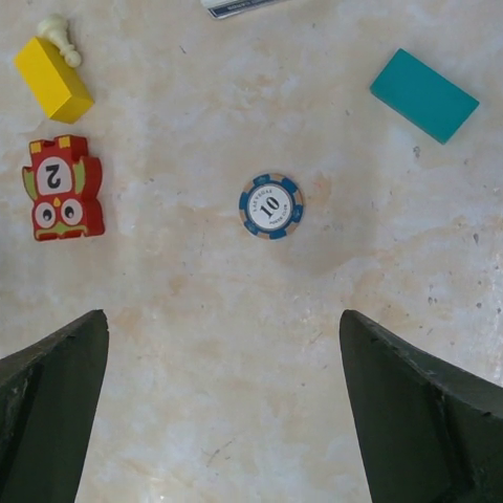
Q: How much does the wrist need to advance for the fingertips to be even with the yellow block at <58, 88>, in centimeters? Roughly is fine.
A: About 19cm.
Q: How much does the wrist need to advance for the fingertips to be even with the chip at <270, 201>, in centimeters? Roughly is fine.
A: About 12cm.
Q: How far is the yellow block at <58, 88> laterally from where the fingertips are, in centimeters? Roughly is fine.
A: Around 11cm to the left.
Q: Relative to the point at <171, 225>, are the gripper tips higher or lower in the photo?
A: The gripper tips are lower in the photo.
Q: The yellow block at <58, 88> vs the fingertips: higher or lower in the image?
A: The yellow block at <58, 88> is higher in the image.
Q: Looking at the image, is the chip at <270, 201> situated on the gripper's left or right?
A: The chip at <270, 201>? right.
